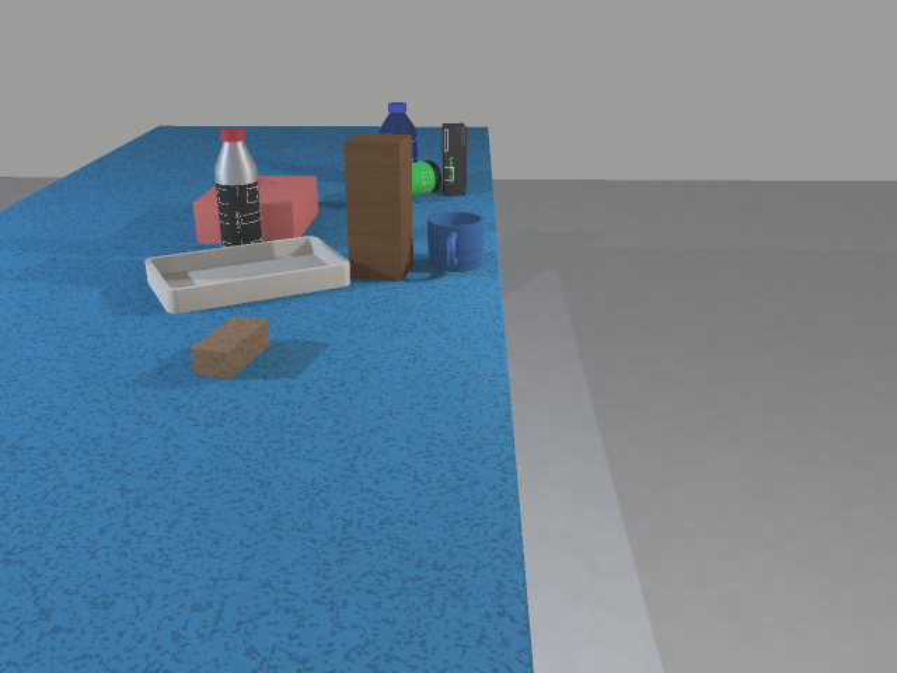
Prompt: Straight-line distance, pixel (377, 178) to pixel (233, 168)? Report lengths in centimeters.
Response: 20.6

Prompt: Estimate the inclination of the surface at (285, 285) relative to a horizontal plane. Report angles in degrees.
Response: 90

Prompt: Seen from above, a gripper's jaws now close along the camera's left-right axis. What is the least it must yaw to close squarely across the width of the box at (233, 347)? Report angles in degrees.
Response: 16

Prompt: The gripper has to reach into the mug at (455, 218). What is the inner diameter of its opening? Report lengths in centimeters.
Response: 6.3

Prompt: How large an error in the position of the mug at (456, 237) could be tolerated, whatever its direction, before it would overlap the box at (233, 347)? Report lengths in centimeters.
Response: 26.8

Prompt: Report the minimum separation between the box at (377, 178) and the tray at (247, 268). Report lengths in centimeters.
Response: 0.5

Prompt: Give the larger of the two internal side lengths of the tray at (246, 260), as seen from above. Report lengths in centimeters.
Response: 20.3

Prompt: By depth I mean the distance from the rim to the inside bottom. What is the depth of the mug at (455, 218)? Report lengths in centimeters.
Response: 5.3

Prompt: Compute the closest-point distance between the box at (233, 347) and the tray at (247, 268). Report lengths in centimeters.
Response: 10.9

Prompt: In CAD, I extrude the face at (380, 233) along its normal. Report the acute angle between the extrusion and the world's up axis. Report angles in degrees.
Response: 90

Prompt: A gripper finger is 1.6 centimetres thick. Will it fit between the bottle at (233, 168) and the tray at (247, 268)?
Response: yes

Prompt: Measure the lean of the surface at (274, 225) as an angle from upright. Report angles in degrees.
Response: 0

